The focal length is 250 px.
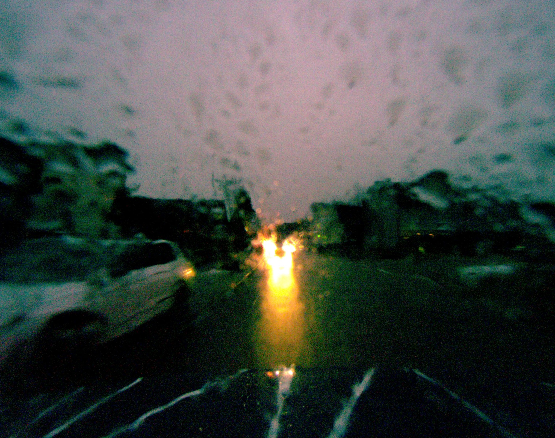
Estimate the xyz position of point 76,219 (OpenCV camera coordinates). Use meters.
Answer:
(-10.71, 0.10, 13.94)

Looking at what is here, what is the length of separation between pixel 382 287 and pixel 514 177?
8787 millimetres

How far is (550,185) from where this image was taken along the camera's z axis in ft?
32.8

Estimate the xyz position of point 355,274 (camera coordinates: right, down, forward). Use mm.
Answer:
(3593, 2582, 11028)

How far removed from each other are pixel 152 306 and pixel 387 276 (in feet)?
29.3

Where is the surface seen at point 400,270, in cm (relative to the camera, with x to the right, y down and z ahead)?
(602, 255, 1167)

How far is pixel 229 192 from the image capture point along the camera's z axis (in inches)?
582

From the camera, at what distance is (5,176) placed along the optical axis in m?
17.5

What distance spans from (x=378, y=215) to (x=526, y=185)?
93.0 feet

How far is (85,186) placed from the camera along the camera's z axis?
23.2 meters

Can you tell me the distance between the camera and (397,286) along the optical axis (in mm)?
7904

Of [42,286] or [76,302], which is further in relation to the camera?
[76,302]

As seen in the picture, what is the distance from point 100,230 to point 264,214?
57.7 ft

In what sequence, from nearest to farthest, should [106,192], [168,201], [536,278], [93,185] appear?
[536,278]
[93,185]
[106,192]
[168,201]

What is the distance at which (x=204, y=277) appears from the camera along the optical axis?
36.6ft

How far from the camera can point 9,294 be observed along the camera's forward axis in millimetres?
2515

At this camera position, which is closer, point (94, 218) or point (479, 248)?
point (479, 248)

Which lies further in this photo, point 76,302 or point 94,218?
point 94,218

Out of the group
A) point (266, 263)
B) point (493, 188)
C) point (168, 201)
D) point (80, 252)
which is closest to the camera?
point (80, 252)

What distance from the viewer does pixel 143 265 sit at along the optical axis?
422 centimetres

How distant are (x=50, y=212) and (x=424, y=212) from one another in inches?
1503

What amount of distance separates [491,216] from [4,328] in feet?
164

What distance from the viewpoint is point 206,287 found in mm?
9072
